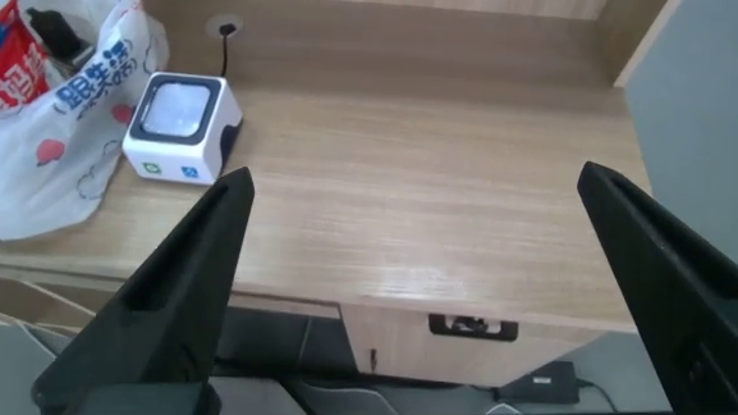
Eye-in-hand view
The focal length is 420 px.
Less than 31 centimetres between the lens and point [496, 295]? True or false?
False
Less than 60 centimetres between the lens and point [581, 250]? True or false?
True
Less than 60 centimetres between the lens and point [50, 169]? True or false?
True
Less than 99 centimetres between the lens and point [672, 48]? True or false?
False
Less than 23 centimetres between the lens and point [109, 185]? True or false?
False
